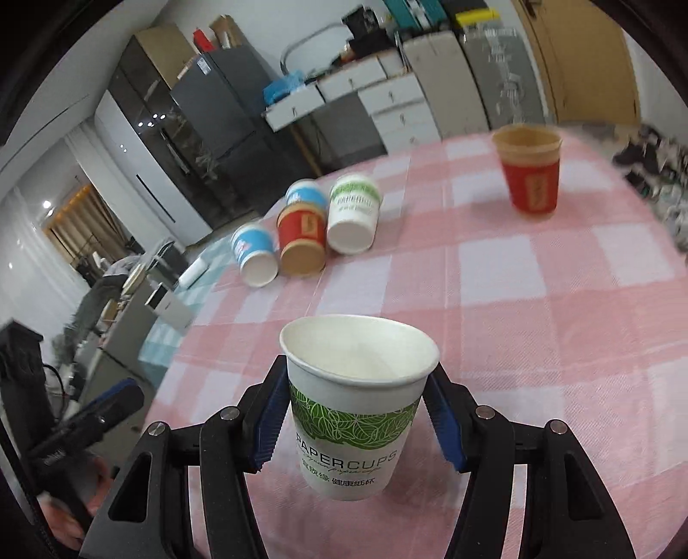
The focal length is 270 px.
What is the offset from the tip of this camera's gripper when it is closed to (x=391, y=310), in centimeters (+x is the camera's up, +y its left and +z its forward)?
(2.3, -3.4, 11.1)

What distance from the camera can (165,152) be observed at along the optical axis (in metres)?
1.912

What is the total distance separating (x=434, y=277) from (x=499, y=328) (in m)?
0.085

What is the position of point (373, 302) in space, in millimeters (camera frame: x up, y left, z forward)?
(-7, -19, 258)

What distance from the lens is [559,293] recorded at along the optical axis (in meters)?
0.166

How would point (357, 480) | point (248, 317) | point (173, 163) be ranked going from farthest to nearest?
point (173, 163) → point (248, 317) → point (357, 480)

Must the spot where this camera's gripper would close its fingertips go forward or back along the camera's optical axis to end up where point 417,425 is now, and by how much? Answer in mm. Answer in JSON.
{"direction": "forward", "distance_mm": 33}

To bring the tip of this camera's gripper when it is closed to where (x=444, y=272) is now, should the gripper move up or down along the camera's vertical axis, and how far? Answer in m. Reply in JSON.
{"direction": "up", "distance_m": 0.058}

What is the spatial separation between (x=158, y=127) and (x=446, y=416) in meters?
3.086

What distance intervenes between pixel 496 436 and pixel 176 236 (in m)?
3.755

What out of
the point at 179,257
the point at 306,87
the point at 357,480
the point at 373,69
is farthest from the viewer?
the point at 179,257

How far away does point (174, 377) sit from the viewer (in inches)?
13.59

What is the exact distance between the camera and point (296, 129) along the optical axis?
182.8 cm

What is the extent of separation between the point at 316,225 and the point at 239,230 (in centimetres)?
14.7

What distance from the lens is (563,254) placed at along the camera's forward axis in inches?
7.21

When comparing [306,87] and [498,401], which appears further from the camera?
[306,87]

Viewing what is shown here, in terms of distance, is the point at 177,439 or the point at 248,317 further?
the point at 248,317

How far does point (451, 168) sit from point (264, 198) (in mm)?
2064

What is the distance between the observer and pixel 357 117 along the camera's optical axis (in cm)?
185.3

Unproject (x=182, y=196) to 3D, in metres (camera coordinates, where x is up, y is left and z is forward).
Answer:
(1.106, 1.901, 2.337)

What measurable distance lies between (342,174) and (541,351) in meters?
0.542

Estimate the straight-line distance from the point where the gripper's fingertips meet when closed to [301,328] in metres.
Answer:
0.034

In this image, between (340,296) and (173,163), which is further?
(173,163)

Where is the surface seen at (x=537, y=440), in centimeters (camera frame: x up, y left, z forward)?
(-4.7, -6.0, 6.0)

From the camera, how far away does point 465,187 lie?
0.318 meters

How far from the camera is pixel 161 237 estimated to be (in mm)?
2662

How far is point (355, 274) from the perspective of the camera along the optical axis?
0.298 meters
